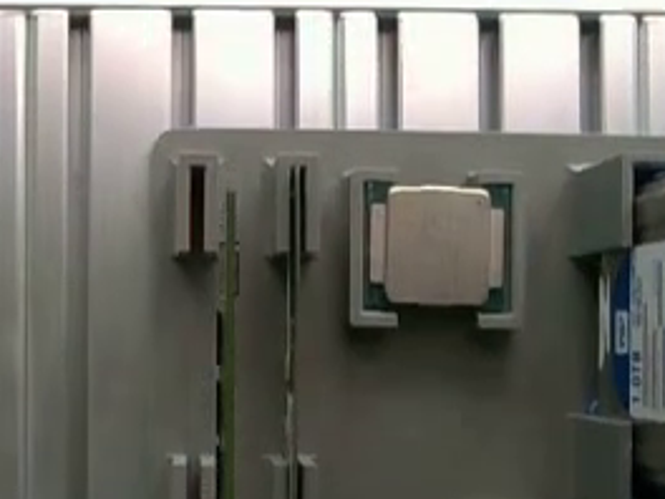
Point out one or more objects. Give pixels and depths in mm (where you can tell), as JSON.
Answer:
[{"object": "grey parts holder", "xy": [431, 452], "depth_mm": 381}, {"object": "CPU chip", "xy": [431, 245], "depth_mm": 374}, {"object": "ram", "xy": [230, 452]}]

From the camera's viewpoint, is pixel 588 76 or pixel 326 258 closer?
pixel 326 258

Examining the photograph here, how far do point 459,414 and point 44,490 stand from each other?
16.1 cm

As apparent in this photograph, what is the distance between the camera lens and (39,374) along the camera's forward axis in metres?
0.37

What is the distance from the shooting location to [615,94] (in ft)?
1.36

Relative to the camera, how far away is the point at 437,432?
1.254ft

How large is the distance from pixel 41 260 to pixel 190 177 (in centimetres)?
6.8

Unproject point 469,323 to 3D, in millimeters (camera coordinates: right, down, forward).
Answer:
(51, 29, 388)

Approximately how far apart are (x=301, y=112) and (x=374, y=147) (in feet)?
0.10

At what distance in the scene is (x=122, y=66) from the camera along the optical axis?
1.258 feet

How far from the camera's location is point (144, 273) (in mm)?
374

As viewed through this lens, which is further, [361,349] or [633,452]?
[361,349]

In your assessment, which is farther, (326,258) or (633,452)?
(326,258)

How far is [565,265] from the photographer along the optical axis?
39.7 cm

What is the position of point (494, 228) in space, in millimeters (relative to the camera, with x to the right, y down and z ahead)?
(59, -7, 381)

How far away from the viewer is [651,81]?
0.42 metres

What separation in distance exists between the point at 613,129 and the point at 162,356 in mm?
197

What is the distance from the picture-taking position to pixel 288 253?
1.180ft
